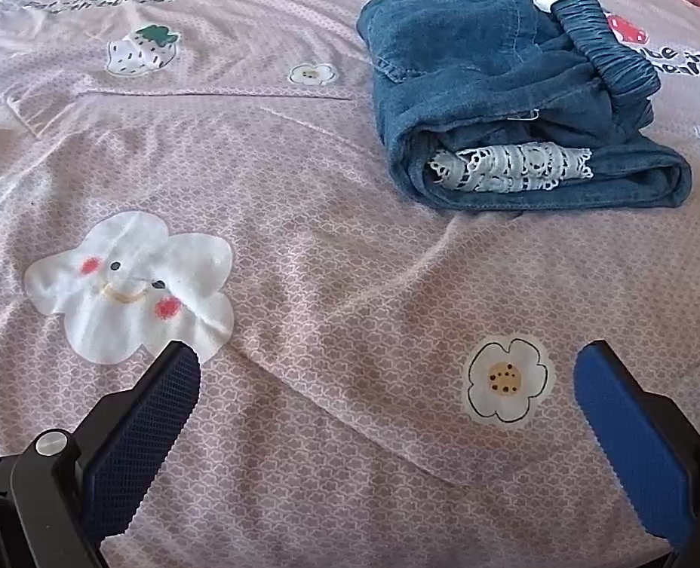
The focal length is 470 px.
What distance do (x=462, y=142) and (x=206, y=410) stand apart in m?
0.152

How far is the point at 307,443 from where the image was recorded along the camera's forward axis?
0.150m

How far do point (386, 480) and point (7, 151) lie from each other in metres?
0.273

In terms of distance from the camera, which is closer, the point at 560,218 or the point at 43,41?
the point at 560,218

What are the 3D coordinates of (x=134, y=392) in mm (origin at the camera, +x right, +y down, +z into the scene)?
(-46, 25, 91)

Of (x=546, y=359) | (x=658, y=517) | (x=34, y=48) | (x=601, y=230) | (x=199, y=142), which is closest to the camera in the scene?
(x=658, y=517)

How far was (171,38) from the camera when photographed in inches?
12.79

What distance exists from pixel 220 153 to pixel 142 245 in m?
0.069

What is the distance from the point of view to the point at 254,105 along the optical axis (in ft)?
0.863

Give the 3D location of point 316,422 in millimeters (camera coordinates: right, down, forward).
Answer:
(-12, 47, 153)

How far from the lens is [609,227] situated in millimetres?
201

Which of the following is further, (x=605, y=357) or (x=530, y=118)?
(x=530, y=118)

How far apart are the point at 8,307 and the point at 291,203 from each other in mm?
139

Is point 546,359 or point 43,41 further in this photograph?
point 43,41

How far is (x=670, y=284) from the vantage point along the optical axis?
17.9cm

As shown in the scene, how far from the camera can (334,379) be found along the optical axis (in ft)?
0.518

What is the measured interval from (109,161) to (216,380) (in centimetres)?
14.4

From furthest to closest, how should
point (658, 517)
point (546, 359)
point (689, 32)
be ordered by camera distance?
point (689, 32)
point (546, 359)
point (658, 517)

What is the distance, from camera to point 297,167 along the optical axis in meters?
0.221

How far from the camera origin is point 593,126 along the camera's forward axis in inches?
7.70

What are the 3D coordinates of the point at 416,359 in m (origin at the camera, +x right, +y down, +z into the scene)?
(0.023, 0.027, 0.162)

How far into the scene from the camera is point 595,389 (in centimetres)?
9.8

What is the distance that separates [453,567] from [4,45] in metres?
0.546
